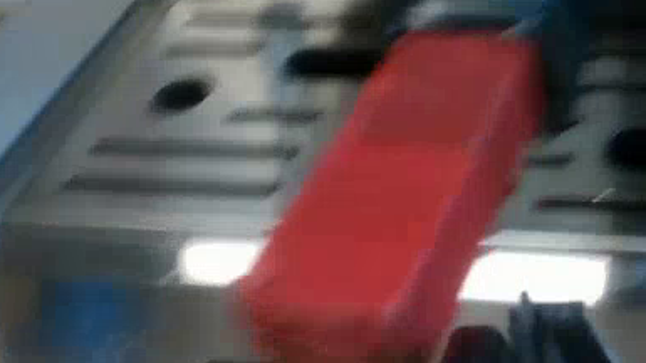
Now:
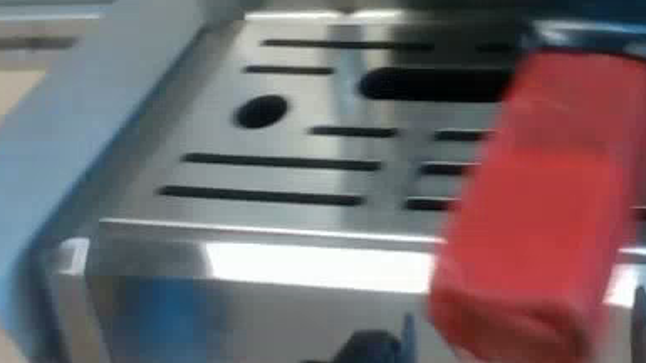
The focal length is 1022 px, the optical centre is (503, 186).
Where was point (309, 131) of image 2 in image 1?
[228, 117]
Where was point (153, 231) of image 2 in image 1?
[56, 225]
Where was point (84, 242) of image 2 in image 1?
out of view
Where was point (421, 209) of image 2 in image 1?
hidden
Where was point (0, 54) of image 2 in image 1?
out of view
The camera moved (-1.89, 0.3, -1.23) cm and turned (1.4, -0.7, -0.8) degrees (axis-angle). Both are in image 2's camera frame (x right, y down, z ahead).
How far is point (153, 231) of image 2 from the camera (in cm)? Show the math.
Match in image 1: (56, 225)
Lens distortion: small
With the camera's turn undone = (56, 225) rotated by (-1.4, 0.7, 0.8) degrees = (70, 244)
Parallax in x = 70 − 153 = -83 px
Pixels from centre = 70 − 503 = -433 px
Depth = (focal length × move right − pixels from centre × move ahead) ÷ parallax = (1022 × (-1.89) − (-433) × (-1.23)) ÷ (-83) = (-1931.58 − 532.59) ÷ (-83) = -2464.17 ÷ (-83) = 29.7 cm
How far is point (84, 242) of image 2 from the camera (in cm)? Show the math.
Match in image 1: out of view, so can't triangulate
Depth ≈ 30.4 cm
